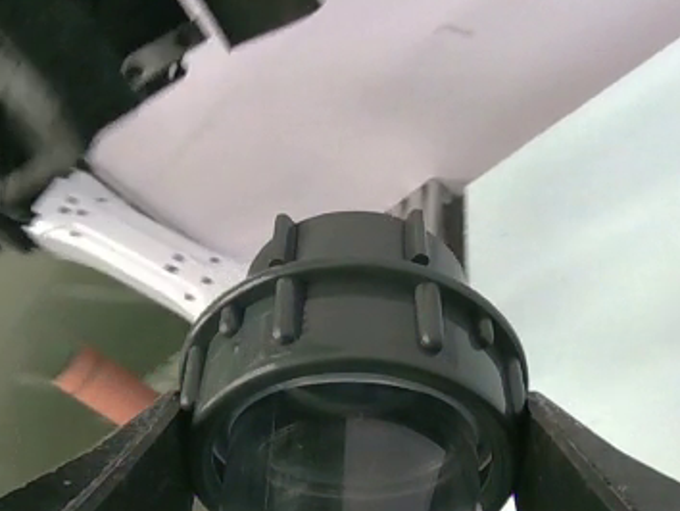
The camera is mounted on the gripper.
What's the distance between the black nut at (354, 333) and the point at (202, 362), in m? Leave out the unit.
0.033
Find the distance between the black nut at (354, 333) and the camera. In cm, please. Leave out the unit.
12.6
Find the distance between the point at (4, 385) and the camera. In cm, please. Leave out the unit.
174.8
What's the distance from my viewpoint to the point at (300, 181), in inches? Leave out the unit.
34.4
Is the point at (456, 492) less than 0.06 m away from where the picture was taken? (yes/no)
no
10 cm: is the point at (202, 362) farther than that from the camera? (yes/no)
yes
